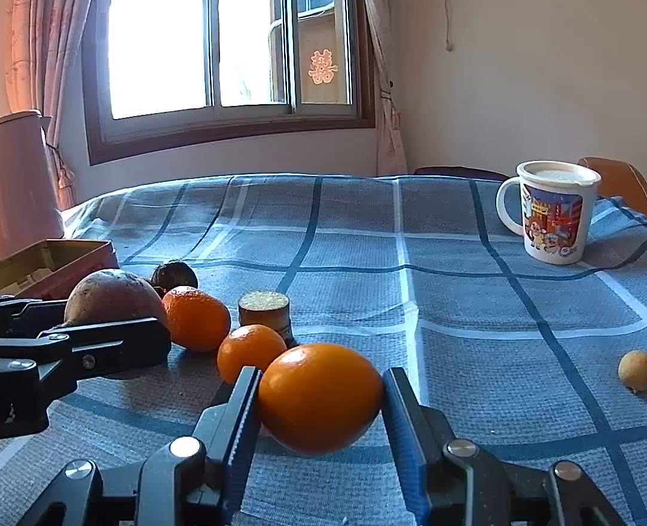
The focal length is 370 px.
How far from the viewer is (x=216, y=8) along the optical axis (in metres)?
1.36

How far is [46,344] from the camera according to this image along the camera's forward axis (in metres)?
0.09

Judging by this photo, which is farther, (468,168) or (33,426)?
(468,168)

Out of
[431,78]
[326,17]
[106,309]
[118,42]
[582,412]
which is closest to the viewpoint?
[106,309]

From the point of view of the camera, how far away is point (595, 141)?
1.75m

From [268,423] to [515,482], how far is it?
7.1 cm

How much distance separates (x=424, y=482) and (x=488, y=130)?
258.1 cm

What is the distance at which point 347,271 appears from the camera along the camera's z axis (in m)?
0.34

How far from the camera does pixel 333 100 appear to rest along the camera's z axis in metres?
2.26

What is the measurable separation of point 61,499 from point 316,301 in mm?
245

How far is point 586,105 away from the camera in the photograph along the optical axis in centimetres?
171.1

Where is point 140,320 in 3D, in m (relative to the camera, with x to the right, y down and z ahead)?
(-0.070, 0.021, 0.127)

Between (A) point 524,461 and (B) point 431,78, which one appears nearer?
(A) point 524,461

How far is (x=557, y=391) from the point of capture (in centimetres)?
17.1

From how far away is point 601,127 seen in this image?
5.565 ft

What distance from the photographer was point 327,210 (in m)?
0.47

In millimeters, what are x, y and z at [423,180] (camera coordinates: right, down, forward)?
(133, -111, 471)

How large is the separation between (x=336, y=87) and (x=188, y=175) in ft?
4.33

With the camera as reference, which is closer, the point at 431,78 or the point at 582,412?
the point at 582,412

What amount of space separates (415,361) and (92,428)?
18.6cm

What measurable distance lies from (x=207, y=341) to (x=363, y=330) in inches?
4.05

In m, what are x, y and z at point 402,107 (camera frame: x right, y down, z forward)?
(0.586, -1.158, 2.514)

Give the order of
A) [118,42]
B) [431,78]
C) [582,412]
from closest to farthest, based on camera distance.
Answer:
1. [582,412]
2. [118,42]
3. [431,78]
